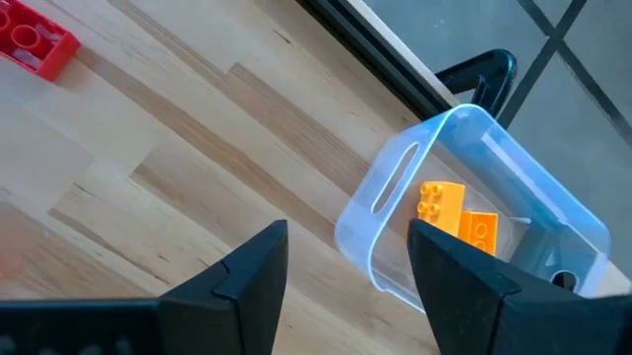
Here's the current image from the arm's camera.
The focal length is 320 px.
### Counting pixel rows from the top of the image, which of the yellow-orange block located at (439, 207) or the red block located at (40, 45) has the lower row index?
The red block

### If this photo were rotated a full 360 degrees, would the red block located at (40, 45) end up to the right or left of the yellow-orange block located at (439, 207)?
Left

